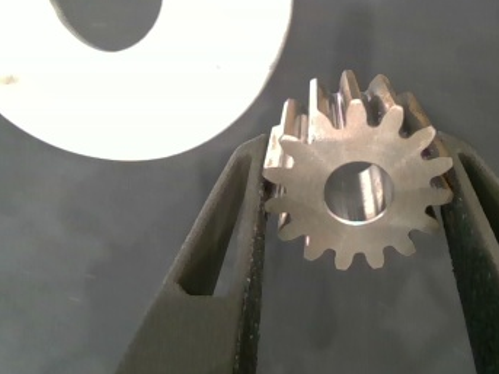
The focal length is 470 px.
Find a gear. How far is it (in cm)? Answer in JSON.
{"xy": [362, 198], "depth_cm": 11.2}
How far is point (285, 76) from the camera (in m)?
0.194
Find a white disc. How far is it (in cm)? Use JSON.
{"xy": [136, 104], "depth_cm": 19.1}
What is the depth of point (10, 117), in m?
0.195
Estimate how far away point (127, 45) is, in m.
0.191
